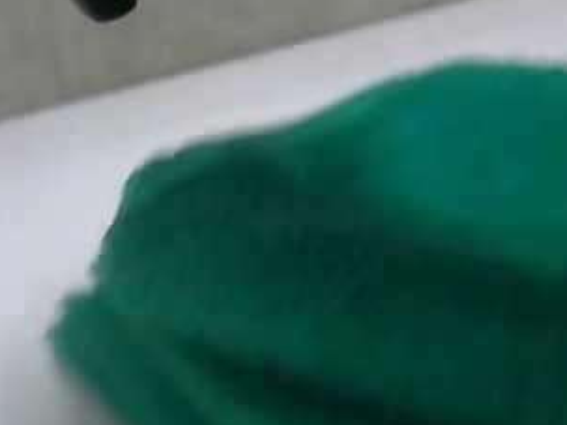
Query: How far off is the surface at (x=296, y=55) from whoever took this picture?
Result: Maybe 62.9 centimeters.
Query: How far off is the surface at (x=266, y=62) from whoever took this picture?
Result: Maybe 62.2 centimeters.
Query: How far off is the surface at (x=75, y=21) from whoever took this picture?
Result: Maybe 58.1 centimeters.
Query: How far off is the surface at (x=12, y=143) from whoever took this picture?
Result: Maybe 52.9 centimeters.
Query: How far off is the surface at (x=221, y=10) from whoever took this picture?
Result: Maybe 62.3 centimeters.
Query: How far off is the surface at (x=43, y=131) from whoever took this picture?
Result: Maybe 54.4 centimeters.
